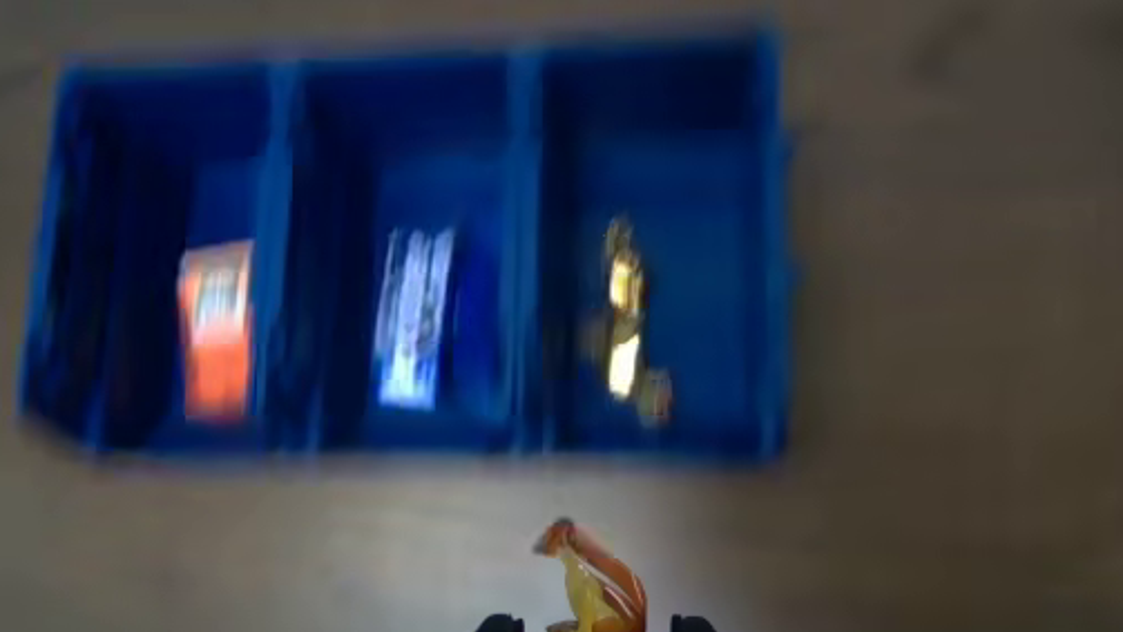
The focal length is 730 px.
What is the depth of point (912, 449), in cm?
32.9
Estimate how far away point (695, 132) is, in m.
0.347
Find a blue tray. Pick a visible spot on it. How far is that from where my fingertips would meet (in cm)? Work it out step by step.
Where the fingertips would meet: at (612, 620), depth ≈ 9.9 cm
Blue tray: at (414, 423), depth ≈ 33.2 cm
Ahead = object depth - fingertip depth = 33.2 - 9.9 = 23.3 cm
Right of the fingertips ≈ -8.9 cm
Down from the fingertips ≈ -1.8 cm
Total distance = √(ahead² + right² + down²) = √(23.3² + (-8.9)² + (-1.8)²) = 25.0 cm
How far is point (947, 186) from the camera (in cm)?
34.9
